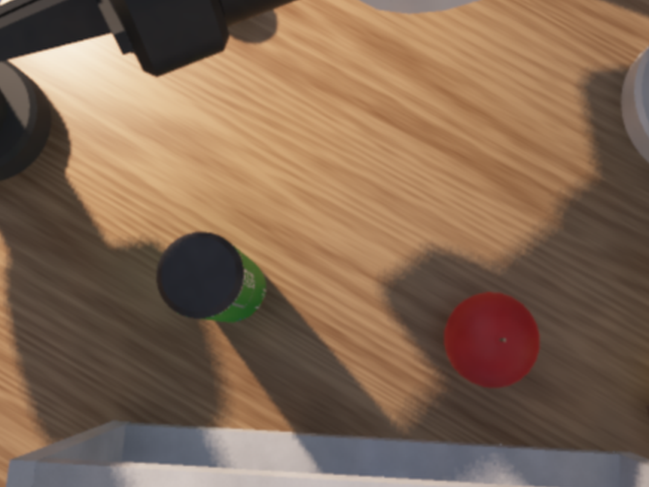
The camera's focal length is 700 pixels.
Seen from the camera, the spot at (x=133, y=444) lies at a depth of 53.4 centimeters.
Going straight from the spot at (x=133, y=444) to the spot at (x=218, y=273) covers 18.6 centimeters.
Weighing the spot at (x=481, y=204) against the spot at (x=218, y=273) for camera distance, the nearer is the spot at (x=218, y=273).
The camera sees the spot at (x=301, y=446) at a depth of 53.0 centimeters.
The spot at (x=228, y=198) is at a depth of 57.0 centimeters.
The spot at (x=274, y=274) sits 56.1 centimeters from the camera.
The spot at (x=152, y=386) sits 55.2 centimeters from the camera.
